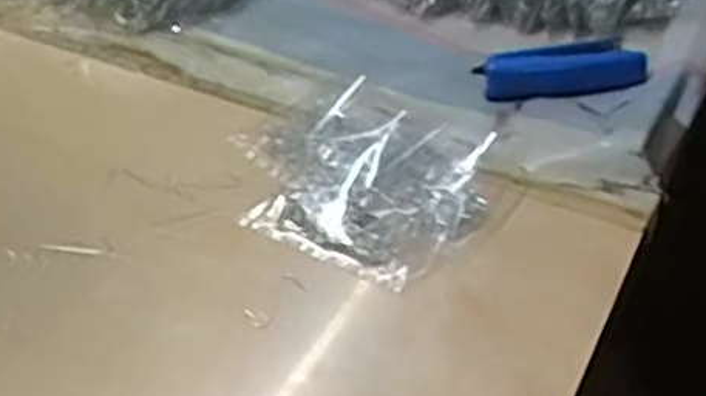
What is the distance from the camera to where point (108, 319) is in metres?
0.429

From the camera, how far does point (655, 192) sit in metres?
0.506

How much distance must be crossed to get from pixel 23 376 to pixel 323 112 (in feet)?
0.719

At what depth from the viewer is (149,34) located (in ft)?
1.989

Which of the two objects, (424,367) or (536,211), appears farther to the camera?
(536,211)

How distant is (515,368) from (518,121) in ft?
0.608

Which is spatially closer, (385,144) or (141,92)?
(385,144)

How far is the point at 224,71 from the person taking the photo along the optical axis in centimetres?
57.7

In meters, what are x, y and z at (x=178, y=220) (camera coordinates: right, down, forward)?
(-0.088, 0.011, 0.478)

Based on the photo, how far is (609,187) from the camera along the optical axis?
50.6 centimetres

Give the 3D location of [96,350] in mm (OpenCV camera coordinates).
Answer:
(-111, 66, 415)

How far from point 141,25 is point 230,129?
0.404 ft

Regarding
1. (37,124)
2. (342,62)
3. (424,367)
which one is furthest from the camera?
(342,62)

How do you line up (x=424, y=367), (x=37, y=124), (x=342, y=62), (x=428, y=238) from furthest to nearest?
(x=342, y=62) → (x=37, y=124) → (x=428, y=238) → (x=424, y=367)

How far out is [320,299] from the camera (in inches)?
17.38

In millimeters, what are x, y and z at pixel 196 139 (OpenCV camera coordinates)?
(-87, -32, 529)

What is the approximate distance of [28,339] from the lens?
41.7 centimetres

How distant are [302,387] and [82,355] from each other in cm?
9.7

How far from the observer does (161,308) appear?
43.5 centimetres

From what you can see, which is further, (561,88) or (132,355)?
(561,88)

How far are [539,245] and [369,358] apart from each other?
116 millimetres

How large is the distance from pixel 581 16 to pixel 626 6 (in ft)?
0.137

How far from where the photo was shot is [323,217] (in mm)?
473
